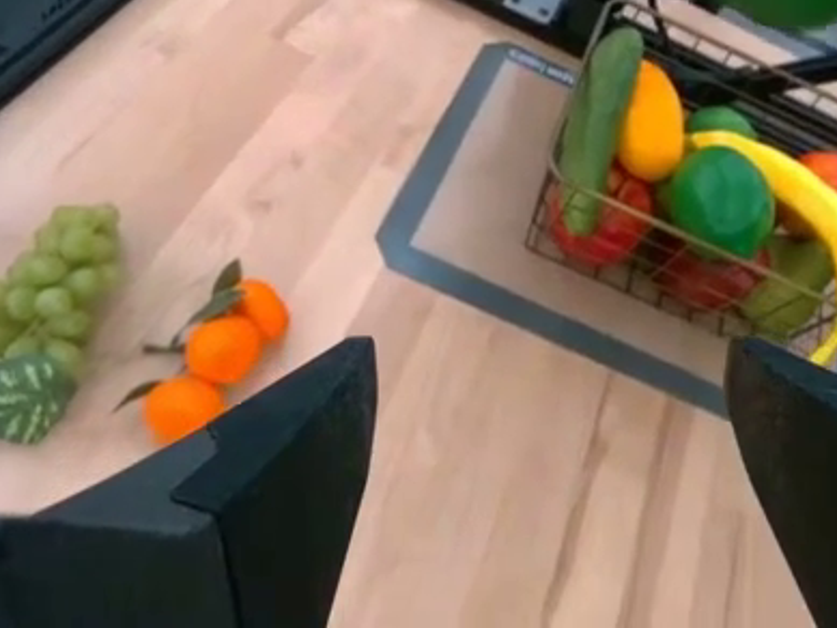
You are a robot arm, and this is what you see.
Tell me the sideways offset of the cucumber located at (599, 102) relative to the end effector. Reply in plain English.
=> 6.8 cm to the right.
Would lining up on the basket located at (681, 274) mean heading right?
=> Yep.
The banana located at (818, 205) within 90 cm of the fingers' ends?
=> Yep.
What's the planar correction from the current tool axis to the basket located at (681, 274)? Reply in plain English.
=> The alignment correction needed for the basket located at (681, 274) in the gripper's frame is 13.0 cm to the right and 13.8 cm down.
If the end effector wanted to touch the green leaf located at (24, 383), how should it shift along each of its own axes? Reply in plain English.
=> 26.2 cm to the left, 14.2 cm down and 22.9 cm forward, gripper frame.
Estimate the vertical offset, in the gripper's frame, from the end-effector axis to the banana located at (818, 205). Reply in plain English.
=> The up/down move of the end effector in its own frame that lines it up with the banana located at (818, 205) is 8.2 cm down.
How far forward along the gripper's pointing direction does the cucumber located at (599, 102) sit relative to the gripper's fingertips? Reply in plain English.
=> Looks like 40.8 cm.
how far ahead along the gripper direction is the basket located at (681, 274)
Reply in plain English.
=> 37.8 cm in the pointing direction.
